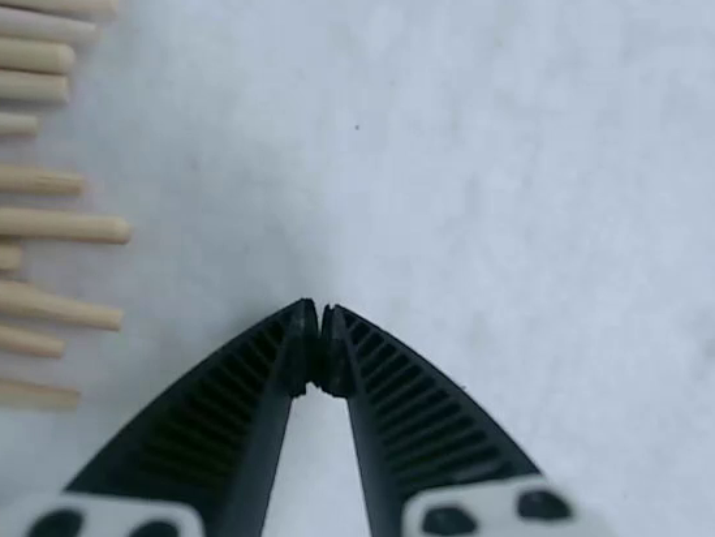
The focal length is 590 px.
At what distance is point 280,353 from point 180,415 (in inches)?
0.92

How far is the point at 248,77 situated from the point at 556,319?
10.0 cm

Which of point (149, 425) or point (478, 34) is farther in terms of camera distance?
point (478, 34)

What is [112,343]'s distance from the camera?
0.134m

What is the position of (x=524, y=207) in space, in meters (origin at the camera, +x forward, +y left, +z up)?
(0.153, -0.043, 0.016)

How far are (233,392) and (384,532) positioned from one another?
0.035 meters

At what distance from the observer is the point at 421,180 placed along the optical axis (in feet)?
0.477

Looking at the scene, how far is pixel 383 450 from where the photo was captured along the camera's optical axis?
0.090 m

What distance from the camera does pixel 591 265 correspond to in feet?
0.518

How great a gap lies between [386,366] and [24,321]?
82 millimetres

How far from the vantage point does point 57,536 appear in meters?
0.075

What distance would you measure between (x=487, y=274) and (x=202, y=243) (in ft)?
0.236

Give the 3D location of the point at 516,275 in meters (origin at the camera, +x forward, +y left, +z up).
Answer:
(0.154, -0.042, -0.002)

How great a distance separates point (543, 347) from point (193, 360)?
0.090m

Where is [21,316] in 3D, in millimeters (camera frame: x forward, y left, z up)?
(129, 73, -10)

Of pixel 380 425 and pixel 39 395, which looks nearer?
pixel 380 425

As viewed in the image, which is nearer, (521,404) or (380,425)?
(380,425)

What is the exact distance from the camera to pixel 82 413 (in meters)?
0.135

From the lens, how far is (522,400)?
15.8 cm

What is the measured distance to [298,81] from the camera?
0.136 m

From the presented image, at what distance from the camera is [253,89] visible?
5.26 inches
